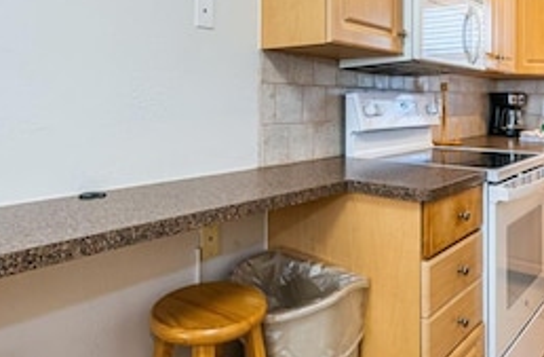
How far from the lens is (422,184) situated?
4.55 ft

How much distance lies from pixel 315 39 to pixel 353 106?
20.5 inches

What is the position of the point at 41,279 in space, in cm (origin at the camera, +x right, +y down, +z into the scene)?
(-55, 22, 130)

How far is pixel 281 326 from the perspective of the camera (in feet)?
4.65

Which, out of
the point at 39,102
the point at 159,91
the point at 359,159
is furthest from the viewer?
the point at 359,159

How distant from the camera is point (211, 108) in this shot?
160 centimetres

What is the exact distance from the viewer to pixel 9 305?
1.27m

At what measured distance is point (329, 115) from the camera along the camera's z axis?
6.55 feet

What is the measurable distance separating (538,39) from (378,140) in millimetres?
1630

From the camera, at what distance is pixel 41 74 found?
120 centimetres

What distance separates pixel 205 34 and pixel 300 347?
0.96 metres

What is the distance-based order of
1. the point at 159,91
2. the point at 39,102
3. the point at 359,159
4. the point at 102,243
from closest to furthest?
the point at 102,243, the point at 39,102, the point at 159,91, the point at 359,159

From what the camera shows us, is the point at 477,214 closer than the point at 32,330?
No

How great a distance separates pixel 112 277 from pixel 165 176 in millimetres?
301

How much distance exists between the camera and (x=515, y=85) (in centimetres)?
341

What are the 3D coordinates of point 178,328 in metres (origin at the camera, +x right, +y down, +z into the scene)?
(-0.21, 0.34, 1.27)

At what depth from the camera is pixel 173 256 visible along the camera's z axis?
1.57 m

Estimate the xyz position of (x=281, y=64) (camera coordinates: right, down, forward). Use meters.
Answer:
(0.05, -0.44, 1.79)

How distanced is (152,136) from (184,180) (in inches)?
6.7

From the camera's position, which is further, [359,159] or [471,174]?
[359,159]

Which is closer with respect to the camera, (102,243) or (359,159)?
(102,243)

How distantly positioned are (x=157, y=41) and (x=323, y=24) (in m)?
0.51

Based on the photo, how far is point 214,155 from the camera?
162 cm
